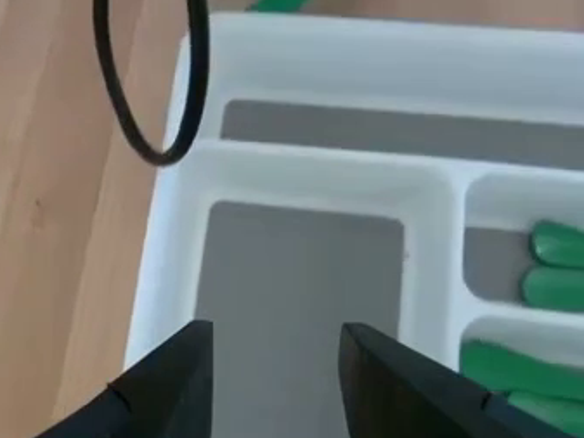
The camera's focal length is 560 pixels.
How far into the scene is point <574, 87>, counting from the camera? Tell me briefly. About 28.2 cm from the camera.
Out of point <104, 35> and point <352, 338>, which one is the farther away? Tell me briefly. Point <104, 35> is deeper.
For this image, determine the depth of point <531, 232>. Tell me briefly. Its depth is about 27.7 cm.
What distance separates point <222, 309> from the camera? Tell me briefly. Maybe 26.1 cm.
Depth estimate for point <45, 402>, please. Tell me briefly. That's 24.9 cm.
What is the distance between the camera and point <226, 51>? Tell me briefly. Estimated at 27.0 cm.
